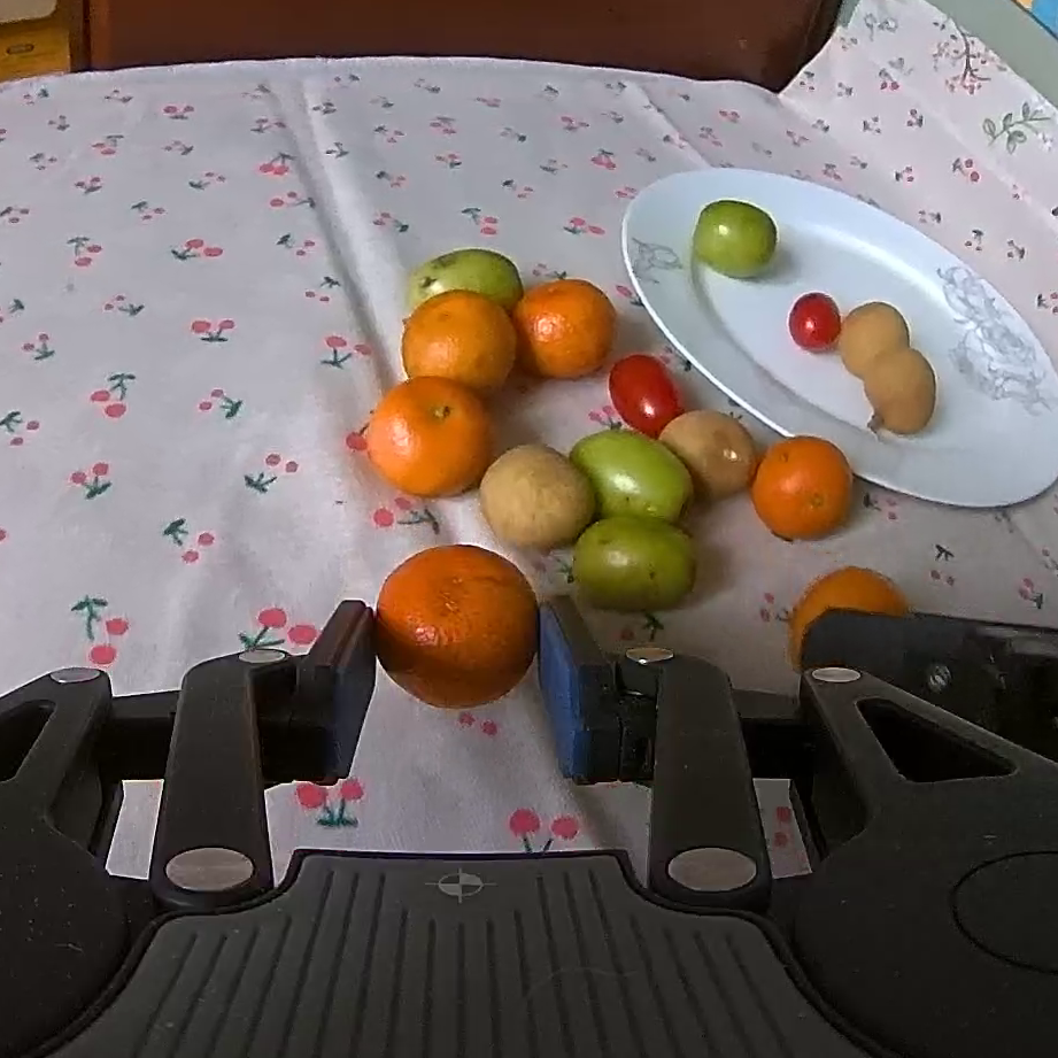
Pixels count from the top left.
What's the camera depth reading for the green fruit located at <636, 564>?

Approx. 200 millimeters

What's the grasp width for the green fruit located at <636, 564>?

Approx. 30 millimeters

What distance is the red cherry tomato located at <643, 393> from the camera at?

Approx. 253 millimeters

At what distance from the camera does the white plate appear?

Approx. 278 millimeters

